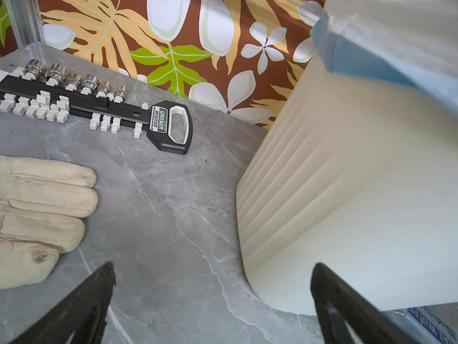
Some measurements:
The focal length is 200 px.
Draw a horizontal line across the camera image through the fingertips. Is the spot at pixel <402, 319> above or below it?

In the camera image, the spot at pixel <402, 319> is below the fingertips.

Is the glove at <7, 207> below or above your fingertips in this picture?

In the picture, the glove at <7, 207> is above the fingertips.

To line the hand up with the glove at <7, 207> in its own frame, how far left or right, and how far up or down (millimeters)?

You'd move 211 mm to the left and 45 mm down.

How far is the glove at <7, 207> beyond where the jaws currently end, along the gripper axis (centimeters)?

I'd say 10.8 cm.

